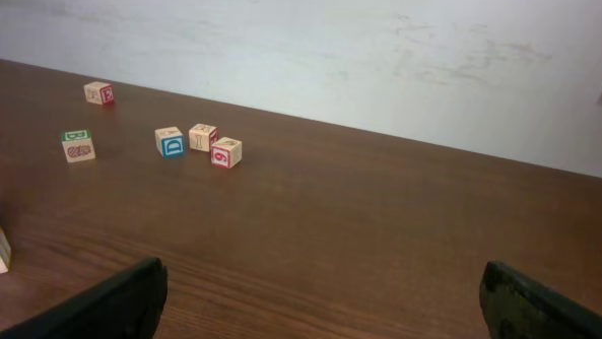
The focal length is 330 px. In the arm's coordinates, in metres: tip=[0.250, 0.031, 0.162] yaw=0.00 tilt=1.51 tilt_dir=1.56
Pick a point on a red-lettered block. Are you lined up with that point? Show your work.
Red-lettered block: at (226, 147)
Where the gripper would land, going straight down: below the image
Error right in the image ≈ -0.113 m
Error up in the image ≈ 0.331 m
Image right, in the arm's axes = (cos(yaw), sin(yaw)) = (cos(0.00), sin(0.00)) = (1.000, 0.000)
Image up, in the arm's axes = (-sin(yaw), cos(yaw)) = (0.000, 1.000)
Move = error right × image right + error up × image up = -0.113 × (1.000, 0.000) + 0.331 × (0.000, 1.000) = (-0.113, 0.331) m
Goal = tip + move = (0.250, 0.031) + (-0.113, 0.331) = (0.137, 0.362) m
Length of the move = √((-0.113)² + 0.331²) = 0.350 m
Lined up (within 0.02 m)? 0.350 ≥ 0.02, so no
